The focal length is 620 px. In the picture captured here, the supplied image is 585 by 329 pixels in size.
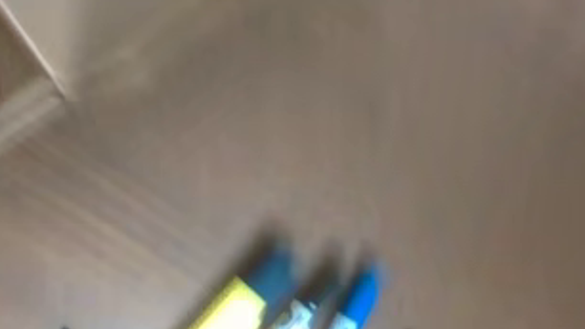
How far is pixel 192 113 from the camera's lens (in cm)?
35.6

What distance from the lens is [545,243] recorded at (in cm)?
45.9

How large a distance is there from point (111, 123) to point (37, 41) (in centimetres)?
10.9

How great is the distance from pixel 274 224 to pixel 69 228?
4.75 inches

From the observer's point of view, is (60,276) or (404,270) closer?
(60,276)

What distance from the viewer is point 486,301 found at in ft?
1.461

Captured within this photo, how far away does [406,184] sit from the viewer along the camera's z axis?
0.412 m

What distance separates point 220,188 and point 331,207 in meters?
0.073

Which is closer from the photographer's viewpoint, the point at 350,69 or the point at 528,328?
the point at 350,69

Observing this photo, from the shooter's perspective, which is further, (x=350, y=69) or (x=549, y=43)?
(x=549, y=43)

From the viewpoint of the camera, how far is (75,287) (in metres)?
0.342

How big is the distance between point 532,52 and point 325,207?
0.184m

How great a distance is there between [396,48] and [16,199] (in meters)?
0.246

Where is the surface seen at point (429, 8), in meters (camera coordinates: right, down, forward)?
(0.088, -0.101, 0.405)

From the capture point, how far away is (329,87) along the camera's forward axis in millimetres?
386

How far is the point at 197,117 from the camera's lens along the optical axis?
35.7 cm

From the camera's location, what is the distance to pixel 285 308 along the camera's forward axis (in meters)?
0.389

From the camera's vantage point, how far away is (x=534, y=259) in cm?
45.6

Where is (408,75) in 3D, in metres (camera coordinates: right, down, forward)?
(0.073, -0.058, 0.405)

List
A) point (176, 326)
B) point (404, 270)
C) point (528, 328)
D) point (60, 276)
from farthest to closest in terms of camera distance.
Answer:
1. point (528, 328)
2. point (404, 270)
3. point (176, 326)
4. point (60, 276)

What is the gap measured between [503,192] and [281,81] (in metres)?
0.179

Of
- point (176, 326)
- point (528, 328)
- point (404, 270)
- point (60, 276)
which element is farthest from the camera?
point (528, 328)

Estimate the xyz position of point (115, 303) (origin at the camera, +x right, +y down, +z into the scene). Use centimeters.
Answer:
(-10.2, 7.9, 35.1)
